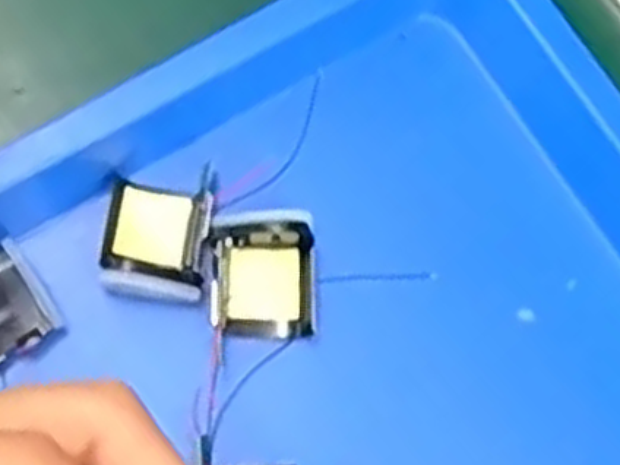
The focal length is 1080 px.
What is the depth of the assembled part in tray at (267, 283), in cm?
38.0
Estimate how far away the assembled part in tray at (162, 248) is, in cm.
38.4
